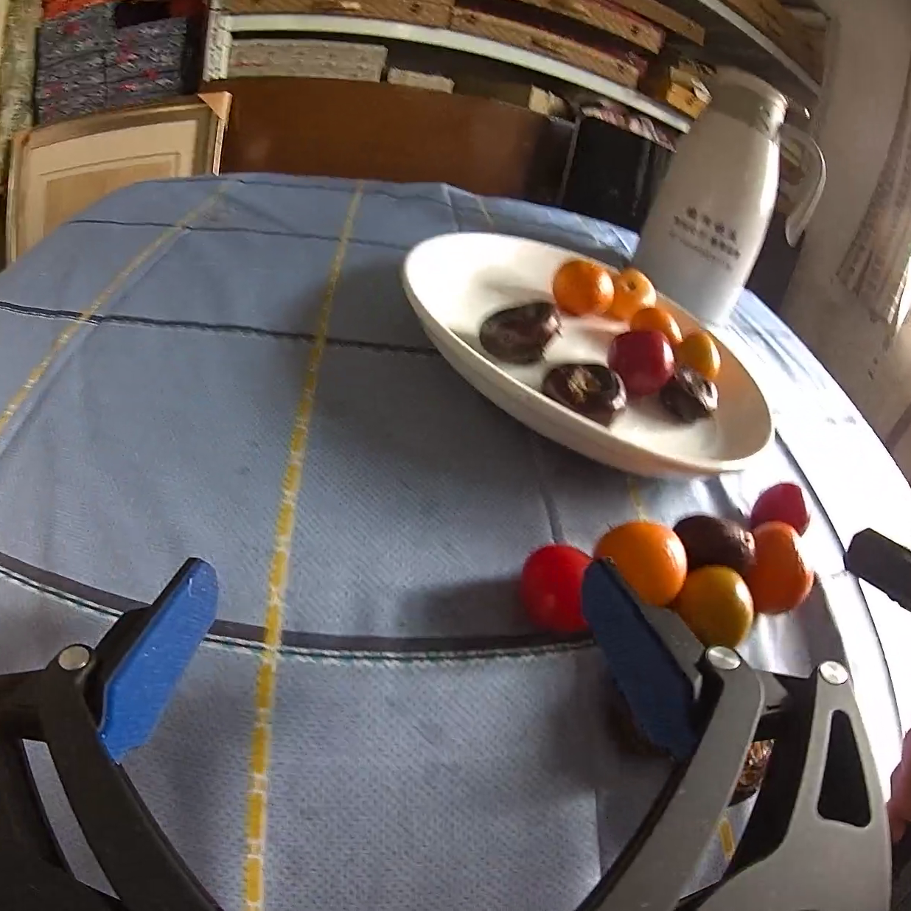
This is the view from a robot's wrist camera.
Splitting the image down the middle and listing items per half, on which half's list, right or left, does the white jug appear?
Right.
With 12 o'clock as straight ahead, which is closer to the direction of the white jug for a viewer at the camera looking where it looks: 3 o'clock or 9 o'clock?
3 o'clock.
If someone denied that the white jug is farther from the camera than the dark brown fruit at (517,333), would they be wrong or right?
Wrong.
